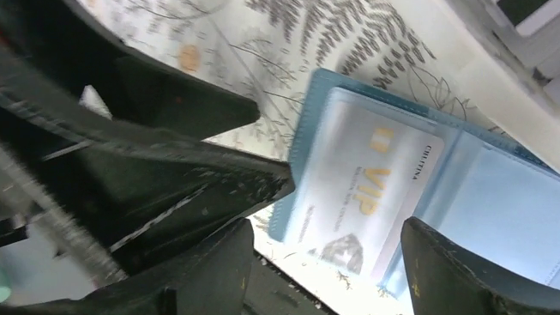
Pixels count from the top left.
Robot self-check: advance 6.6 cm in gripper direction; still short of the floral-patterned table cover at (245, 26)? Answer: Yes.
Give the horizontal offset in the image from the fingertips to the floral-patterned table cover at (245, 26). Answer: About 5.1 cm left.
